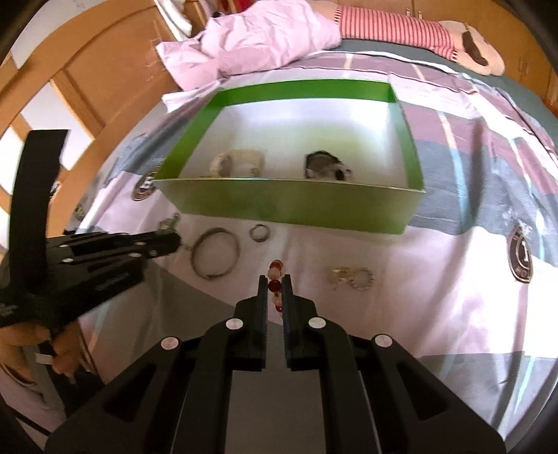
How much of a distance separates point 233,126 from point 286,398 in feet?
1.31

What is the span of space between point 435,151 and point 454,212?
10.4 centimetres

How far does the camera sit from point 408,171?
6.81 inches

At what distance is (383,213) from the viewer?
0.561 ft

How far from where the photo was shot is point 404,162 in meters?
0.19

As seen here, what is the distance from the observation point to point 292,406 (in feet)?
0.45

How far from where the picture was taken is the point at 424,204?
20.1cm

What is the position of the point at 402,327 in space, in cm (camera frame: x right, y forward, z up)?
(11.2, 15.1, -8.8)

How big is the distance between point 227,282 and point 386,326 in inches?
6.30

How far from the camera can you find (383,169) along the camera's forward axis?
0.24 metres

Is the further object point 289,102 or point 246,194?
point 289,102

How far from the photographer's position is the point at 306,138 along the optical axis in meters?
0.29

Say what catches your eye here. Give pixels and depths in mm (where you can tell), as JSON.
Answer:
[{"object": "green box", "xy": [290, 209], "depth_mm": 202}, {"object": "small metal ring", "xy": [260, 232]}, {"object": "bangle", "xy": [216, 256]}]

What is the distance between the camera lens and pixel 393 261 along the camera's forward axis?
7.17 inches

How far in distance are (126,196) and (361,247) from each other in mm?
406

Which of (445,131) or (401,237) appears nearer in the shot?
(401,237)

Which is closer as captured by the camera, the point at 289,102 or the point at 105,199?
the point at 289,102

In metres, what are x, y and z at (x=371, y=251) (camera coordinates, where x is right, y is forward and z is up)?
(0.093, 0.193, -0.024)
